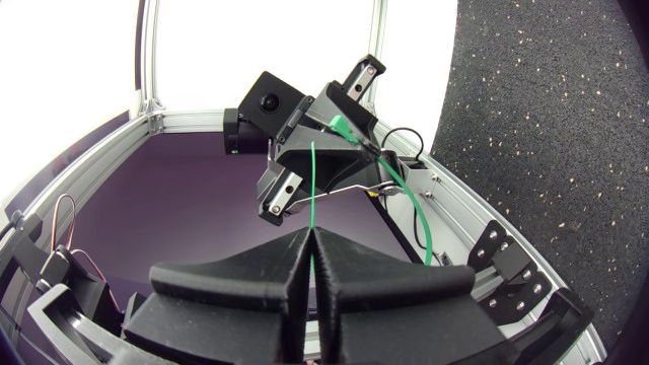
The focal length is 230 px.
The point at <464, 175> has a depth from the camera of 36 centimeters.
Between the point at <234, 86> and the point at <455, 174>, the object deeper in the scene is the point at <234, 86>.
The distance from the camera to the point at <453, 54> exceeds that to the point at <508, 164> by 9 centimeters.
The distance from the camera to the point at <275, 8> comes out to 59 centimeters.
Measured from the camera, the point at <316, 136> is 13 centimeters away.
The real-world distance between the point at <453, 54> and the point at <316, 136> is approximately 42 centimeters.
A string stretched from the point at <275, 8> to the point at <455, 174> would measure 69 centimeters.
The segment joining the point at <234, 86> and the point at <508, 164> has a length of 75 centimeters.
